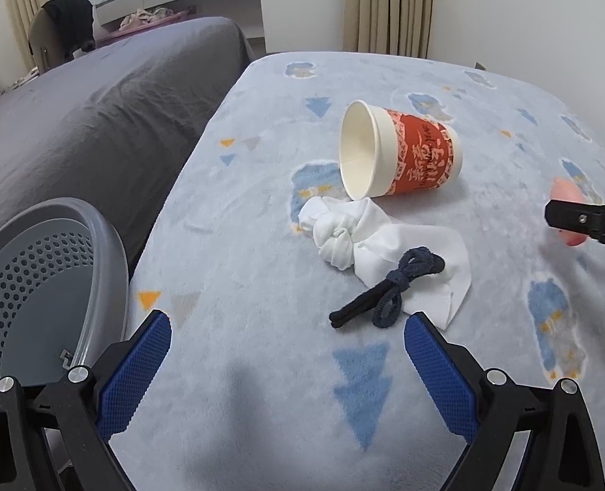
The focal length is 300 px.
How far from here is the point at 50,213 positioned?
213 mm

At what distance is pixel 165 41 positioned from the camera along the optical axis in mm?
613

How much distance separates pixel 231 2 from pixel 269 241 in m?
2.546

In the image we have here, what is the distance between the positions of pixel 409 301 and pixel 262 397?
0.094 metres

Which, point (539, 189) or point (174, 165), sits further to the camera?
point (174, 165)

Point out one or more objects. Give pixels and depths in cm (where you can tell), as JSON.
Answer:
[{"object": "grey bed", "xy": [61, 120], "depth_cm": 33.9}, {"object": "grey perforated bin", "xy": [32, 309]}, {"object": "knotted white cloth", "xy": [366, 241], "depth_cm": 17.1}, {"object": "dark hair tie", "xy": [390, 292]}]

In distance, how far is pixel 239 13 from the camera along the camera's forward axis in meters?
1.826

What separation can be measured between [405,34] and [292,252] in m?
1.843

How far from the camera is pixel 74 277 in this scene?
10.91 inches

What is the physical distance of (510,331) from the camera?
149mm

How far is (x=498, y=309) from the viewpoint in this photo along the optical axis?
160 mm

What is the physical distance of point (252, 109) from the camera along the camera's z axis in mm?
323

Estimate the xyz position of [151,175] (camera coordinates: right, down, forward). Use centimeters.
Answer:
(-30.3, -13.8, 52.7)

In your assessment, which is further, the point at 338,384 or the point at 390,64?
the point at 390,64

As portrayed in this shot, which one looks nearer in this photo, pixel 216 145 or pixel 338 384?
pixel 338 384

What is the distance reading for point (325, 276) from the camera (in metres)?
0.181

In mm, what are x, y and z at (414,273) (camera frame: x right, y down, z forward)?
(59, 15, 147)

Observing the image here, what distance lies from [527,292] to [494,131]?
0.235 metres
